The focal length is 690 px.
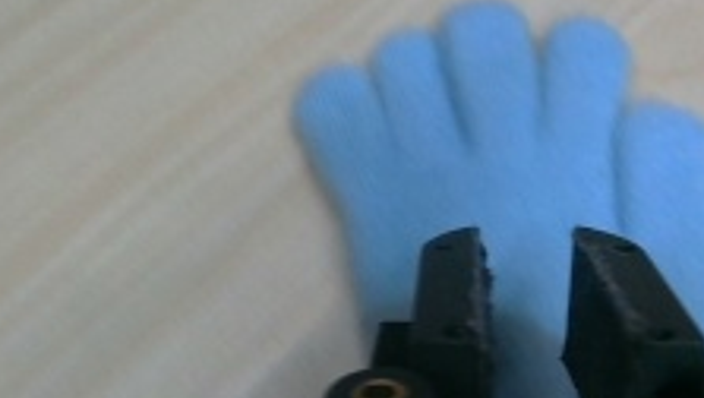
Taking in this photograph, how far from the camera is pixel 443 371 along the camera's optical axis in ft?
0.244

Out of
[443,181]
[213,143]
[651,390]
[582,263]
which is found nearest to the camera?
[651,390]

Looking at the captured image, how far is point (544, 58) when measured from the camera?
0.508 ft

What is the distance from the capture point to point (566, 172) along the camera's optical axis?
0.132 metres

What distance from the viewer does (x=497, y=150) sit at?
13.7 cm

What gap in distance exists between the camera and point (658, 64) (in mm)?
154

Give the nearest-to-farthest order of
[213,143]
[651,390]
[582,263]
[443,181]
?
1. [651,390]
2. [582,263]
3. [443,181]
4. [213,143]

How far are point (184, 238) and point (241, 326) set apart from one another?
2.4 cm

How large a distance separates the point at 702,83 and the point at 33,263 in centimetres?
15.1

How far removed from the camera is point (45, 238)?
154mm

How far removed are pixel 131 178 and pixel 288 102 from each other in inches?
1.49

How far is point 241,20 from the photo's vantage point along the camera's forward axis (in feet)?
0.570

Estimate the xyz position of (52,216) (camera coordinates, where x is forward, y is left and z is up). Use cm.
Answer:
(15.7, 6.2, -0.4)

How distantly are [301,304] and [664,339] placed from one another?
3.22 inches

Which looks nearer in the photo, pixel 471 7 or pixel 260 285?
pixel 260 285

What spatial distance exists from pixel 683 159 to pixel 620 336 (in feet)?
0.256

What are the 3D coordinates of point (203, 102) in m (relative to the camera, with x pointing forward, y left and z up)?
(0.164, 0.033, 0.022)

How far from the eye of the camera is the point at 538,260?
121 mm

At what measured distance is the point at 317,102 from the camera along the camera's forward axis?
157 mm

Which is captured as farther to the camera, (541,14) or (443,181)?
(541,14)

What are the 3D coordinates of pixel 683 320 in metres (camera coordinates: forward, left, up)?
(0.073, -0.038, -0.014)

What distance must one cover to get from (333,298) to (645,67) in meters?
0.090

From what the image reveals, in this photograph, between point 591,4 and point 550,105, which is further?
point 591,4
